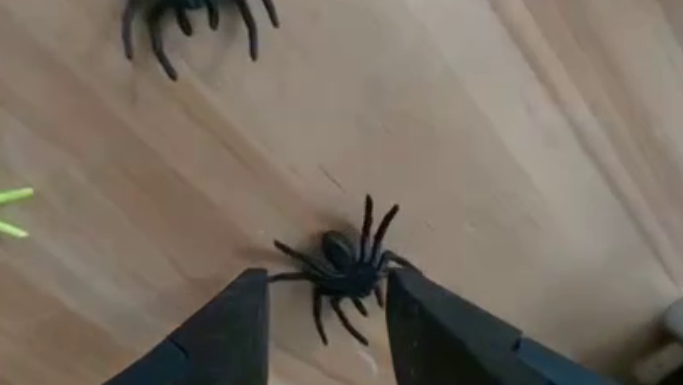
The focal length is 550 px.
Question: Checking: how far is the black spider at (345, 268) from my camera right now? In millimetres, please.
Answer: 118 millimetres

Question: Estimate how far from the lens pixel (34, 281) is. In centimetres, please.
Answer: 10.2 centimetres

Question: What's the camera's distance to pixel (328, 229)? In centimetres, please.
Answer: 11.5 centimetres

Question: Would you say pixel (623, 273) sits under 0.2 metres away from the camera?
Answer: yes

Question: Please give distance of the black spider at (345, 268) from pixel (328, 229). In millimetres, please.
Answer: 10 millimetres

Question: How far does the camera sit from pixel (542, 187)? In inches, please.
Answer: 4.9 inches

